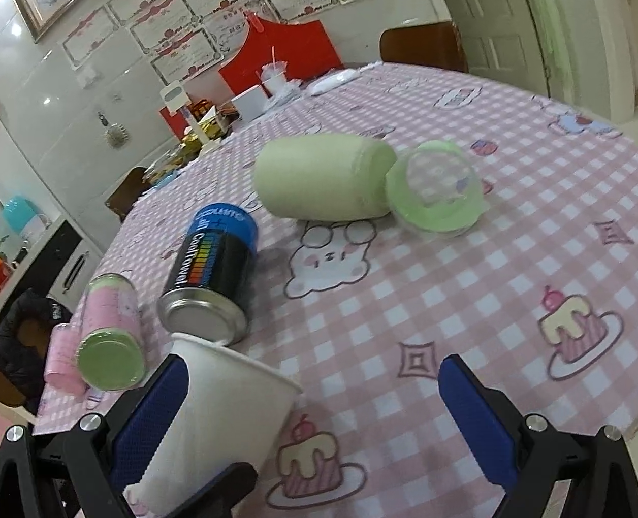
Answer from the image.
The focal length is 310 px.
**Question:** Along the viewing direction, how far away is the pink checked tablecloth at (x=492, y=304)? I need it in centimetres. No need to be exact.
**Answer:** 15

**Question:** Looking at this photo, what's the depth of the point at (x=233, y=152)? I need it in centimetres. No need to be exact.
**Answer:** 65

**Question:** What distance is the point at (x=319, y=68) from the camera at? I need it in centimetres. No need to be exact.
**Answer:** 100

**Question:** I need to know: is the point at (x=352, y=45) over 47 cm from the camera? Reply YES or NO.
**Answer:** YES

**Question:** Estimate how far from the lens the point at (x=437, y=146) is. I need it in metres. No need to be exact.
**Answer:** 0.18

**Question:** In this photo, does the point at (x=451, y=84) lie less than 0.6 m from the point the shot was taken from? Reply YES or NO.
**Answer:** YES

